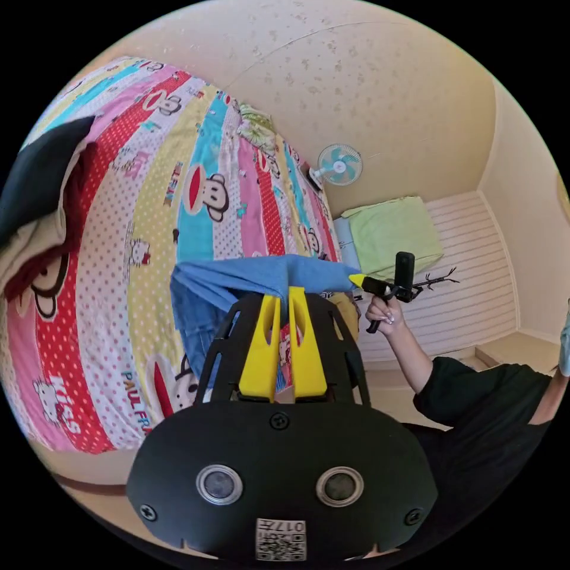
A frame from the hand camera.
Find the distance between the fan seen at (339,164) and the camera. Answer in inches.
Roughly 41.9 inches.

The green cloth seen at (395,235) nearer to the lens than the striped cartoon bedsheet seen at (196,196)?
no

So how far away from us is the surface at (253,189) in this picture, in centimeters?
Roughly 62.4 centimeters.

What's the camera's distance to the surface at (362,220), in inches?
Its depth is about 77.9 inches.

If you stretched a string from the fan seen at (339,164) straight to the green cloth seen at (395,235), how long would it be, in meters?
My estimate is 1.246 meters.

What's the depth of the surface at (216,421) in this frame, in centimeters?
Maybe 4.4 centimeters.

